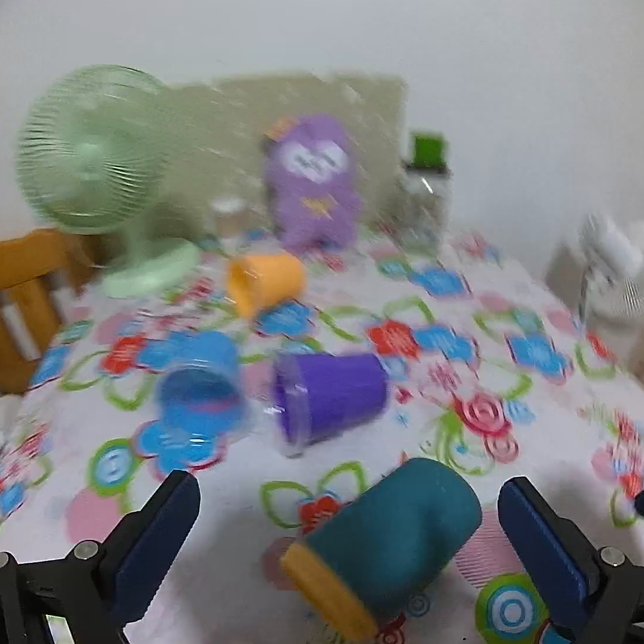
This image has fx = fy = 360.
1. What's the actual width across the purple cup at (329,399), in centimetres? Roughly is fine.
6 centimetres.
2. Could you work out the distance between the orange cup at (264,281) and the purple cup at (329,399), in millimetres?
178 millimetres.
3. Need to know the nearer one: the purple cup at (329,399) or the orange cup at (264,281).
The purple cup.
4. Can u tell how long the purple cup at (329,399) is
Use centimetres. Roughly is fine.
10 centimetres.
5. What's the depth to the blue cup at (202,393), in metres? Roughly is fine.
0.30 metres.
